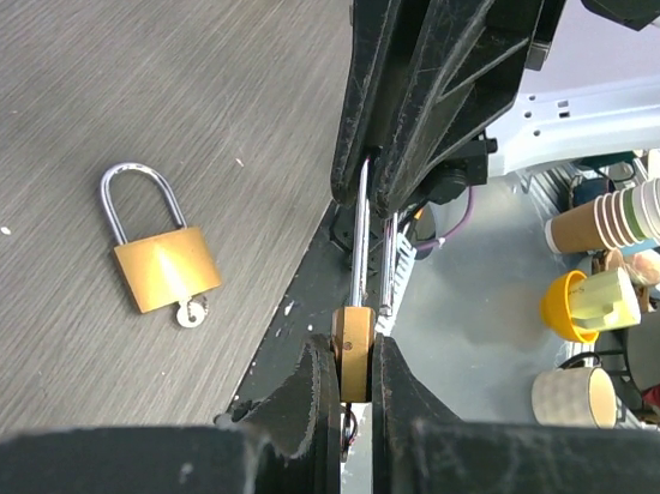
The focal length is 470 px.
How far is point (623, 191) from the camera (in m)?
0.72
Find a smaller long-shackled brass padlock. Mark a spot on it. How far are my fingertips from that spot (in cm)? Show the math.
Where the fingertips would meet: at (354, 340), depth ~ 14.9 cm
Smaller long-shackled brass padlock: at (167, 267), depth ~ 34.0 cm
Forward = object depth - fingertip depth = 34.0 - 14.9 = 19.1 cm
Right of the fingertips ~ -13.9 cm
Down from the fingertips ~ -2.9 cm
Distance = sqrt(forward**2 + right**2 + down**2) = sqrt(19.1**2 + (-13.9)**2 + (-2.9)**2) = 23.8 cm
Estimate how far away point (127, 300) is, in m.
0.33
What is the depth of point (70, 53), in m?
0.34
